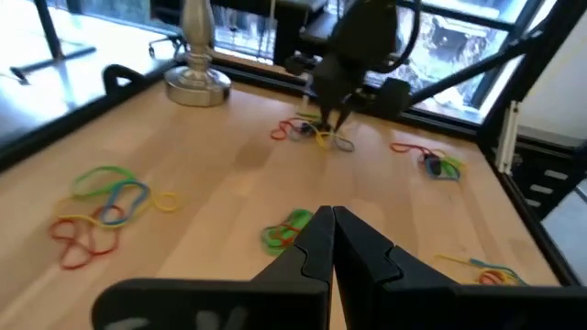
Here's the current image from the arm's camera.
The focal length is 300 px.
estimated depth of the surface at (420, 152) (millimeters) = 595
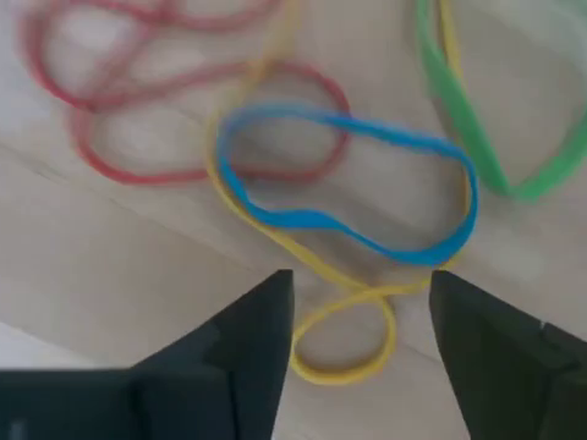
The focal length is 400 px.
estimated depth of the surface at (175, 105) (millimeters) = 105
